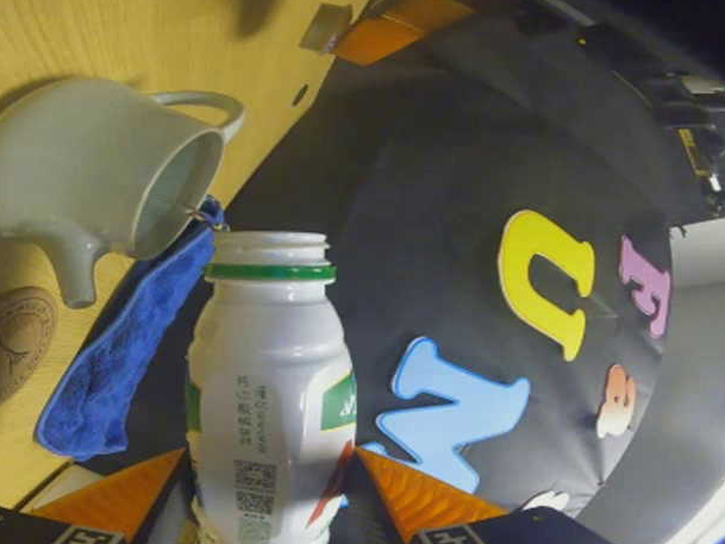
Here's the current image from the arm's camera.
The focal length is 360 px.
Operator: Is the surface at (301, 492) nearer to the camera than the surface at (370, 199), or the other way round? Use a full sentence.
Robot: From the camera's viewpoint, the closer of the surface at (370, 199) and the surface at (301, 492) is the surface at (301, 492).
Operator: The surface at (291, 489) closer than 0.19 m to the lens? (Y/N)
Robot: Y.
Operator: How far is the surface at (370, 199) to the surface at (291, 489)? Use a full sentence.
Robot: The distance from the surface at (370, 199) to the surface at (291, 489) is 0.538 m.
